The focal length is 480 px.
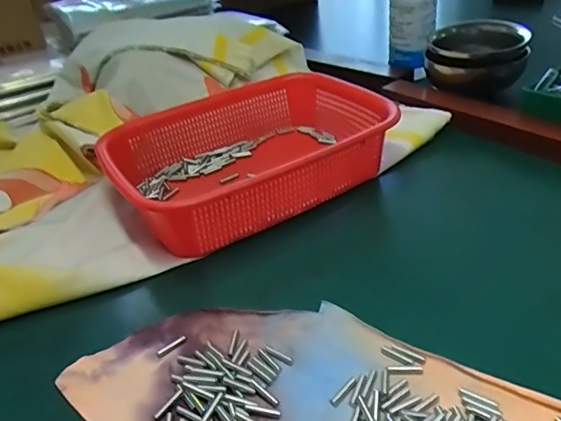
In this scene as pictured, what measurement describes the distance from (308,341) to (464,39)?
0.503 meters

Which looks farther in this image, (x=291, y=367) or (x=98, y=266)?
(x=98, y=266)

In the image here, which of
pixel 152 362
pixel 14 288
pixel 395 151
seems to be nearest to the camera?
pixel 152 362

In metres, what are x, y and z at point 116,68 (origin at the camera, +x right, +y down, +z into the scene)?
(-0.220, -0.192, 0.645)

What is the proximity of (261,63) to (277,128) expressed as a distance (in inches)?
4.83

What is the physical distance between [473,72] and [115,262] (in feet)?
1.587

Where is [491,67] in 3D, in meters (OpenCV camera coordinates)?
(0.265, -0.180, 0.601)

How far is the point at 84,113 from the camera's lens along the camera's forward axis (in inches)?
26.24

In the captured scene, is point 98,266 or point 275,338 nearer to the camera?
point 275,338

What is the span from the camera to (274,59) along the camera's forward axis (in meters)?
0.687

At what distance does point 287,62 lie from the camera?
70.1 cm

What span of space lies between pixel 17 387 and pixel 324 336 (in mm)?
265

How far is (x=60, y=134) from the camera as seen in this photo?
26.56 inches

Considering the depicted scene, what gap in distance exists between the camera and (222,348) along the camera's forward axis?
36.0cm

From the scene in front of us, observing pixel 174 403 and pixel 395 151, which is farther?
pixel 395 151

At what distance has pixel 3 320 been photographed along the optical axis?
1.334ft

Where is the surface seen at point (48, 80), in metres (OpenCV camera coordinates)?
(-0.390, -0.219, 0.807)

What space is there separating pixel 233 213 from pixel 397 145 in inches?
8.54

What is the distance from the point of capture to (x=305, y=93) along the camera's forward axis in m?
0.595

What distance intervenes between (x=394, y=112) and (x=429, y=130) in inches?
4.05

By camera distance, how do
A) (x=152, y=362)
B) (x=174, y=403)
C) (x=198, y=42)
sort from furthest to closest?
(x=198, y=42), (x=152, y=362), (x=174, y=403)

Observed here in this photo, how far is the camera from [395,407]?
29.3cm

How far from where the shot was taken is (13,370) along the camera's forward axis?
403mm
